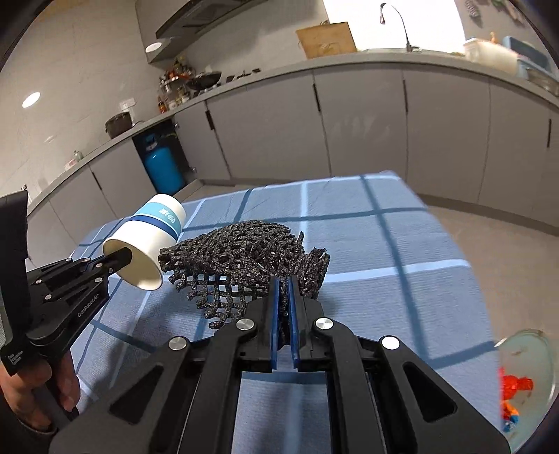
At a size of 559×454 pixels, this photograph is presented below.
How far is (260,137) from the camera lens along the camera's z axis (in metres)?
1.247

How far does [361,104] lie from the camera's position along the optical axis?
82.5cm

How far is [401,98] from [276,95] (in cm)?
64.1

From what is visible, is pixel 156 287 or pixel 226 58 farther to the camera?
pixel 226 58

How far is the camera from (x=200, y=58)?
1562mm

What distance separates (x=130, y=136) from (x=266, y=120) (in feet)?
3.433

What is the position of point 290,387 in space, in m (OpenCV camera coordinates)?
(0.008, 0.127, 0.139)

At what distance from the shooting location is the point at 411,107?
701 mm

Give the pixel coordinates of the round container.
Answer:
(531, 376)

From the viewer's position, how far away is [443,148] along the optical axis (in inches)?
28.59

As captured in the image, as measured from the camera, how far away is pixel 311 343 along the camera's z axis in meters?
0.067

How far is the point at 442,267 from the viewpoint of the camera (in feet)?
0.591

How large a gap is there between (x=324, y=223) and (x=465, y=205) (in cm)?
105.2

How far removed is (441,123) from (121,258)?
1108 mm

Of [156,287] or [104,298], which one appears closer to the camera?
[104,298]

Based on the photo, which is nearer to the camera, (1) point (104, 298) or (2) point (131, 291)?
(1) point (104, 298)

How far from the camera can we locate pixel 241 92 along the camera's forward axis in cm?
108.6

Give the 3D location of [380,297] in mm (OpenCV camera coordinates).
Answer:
(96, 64, 183)
